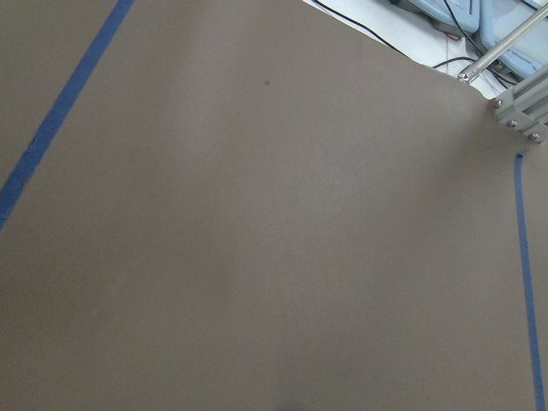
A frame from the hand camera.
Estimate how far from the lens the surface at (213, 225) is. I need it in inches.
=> 10.3 inches, roughly.
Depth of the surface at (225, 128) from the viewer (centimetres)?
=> Somewhere near 29.3 centimetres.
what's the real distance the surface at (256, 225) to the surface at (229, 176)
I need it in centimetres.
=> ~3.9 centimetres
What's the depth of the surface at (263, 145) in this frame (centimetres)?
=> It's roughly 30.0 centimetres from the lens.
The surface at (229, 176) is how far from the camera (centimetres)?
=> Roughly 27.9 centimetres.
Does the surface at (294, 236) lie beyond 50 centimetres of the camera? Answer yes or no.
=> no
